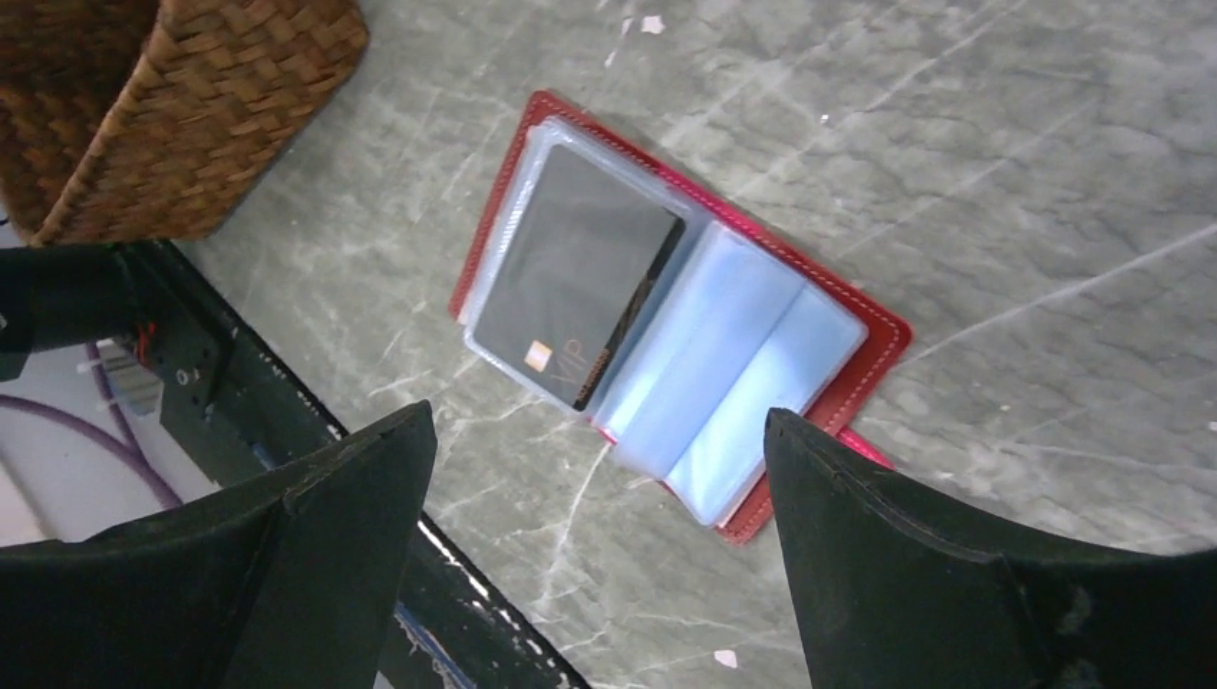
the dark grey VIP card at 597,236 how wide -> Just about 5.4 cm.
Could you estimate how far the dark grey VIP card at 597,236 is from the camera? -> Roughly 21.4 cm from the viewpoint.
